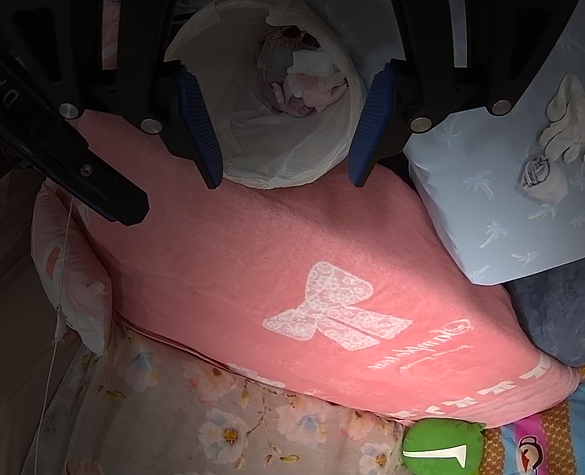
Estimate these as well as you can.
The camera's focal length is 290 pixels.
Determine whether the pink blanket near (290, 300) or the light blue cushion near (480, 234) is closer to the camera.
The light blue cushion
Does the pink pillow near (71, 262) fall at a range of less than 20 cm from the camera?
No
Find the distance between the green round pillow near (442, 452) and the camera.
About 77.7 cm
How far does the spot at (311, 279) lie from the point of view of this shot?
About 46.2 cm
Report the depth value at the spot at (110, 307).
About 60.5 cm
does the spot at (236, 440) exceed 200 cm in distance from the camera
No
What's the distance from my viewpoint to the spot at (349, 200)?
About 44.8 cm
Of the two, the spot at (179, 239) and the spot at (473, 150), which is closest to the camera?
The spot at (473, 150)
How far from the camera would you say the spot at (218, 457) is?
About 65.8 cm
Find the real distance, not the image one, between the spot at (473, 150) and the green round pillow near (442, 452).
About 110.0 cm
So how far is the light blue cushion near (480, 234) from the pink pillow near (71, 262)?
About 77.3 cm
